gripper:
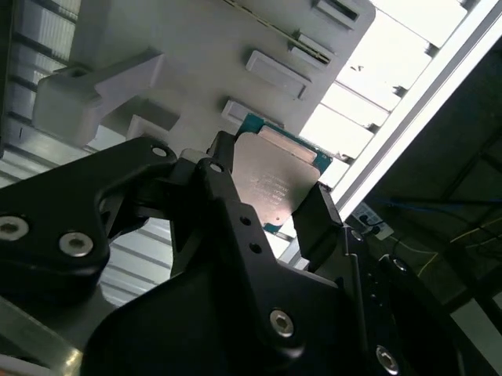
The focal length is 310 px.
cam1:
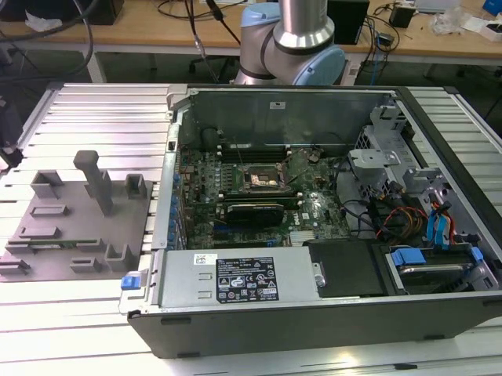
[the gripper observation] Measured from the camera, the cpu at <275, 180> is 144 mm away.
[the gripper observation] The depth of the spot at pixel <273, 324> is 60 mm.
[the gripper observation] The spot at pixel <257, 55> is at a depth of 256 mm.
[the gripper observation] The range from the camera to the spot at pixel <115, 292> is 440 mm.
